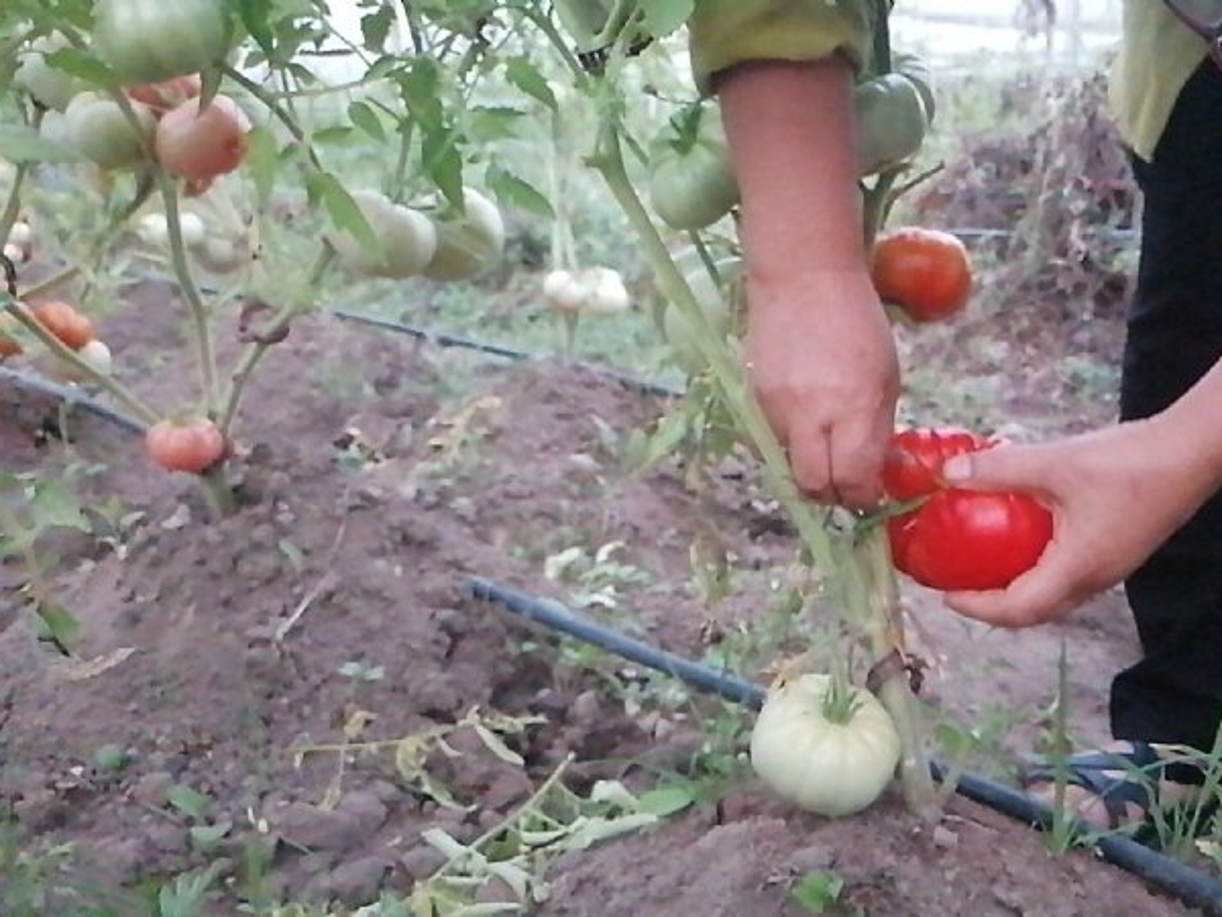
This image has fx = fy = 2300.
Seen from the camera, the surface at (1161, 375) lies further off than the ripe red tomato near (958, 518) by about 0.4 meters.
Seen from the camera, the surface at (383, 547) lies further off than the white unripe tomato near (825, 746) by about 0.6 meters.
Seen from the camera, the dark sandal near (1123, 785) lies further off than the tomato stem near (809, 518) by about 0.3 meters.
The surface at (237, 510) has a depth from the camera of 1.8 meters.
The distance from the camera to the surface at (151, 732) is 1.6 meters.
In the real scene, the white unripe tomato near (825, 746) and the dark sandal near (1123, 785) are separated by 0.4 meters, point to point.
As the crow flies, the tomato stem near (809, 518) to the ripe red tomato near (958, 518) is 0.1 meters.
